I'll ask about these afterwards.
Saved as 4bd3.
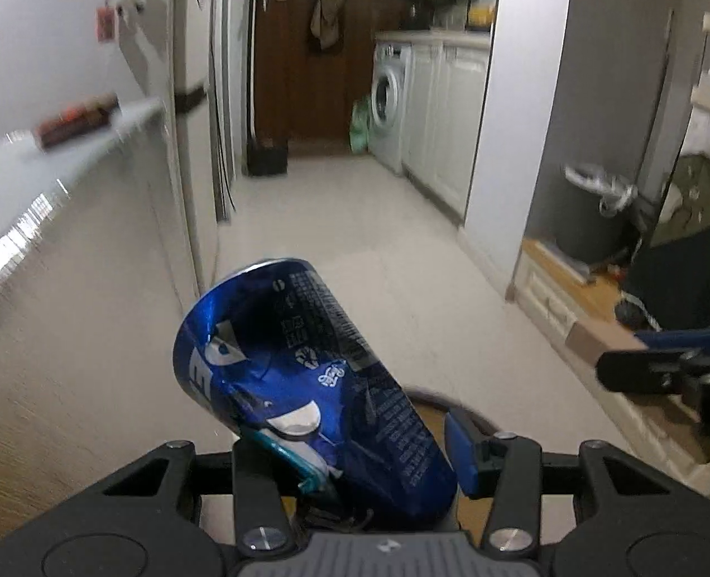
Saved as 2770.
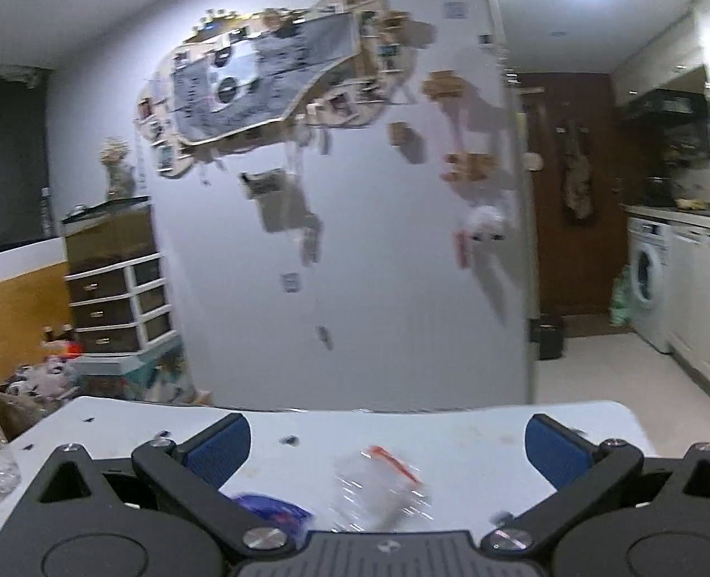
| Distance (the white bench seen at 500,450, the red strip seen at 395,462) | 0.16 m |
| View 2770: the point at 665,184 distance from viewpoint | 2.26 m |
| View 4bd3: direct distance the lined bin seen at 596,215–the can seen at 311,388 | 1.26 m |
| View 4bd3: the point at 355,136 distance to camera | 2.99 m |
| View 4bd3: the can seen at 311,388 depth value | 0.10 m |
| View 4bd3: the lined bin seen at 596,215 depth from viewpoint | 1.09 m |
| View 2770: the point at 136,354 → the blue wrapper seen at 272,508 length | 1.02 m |
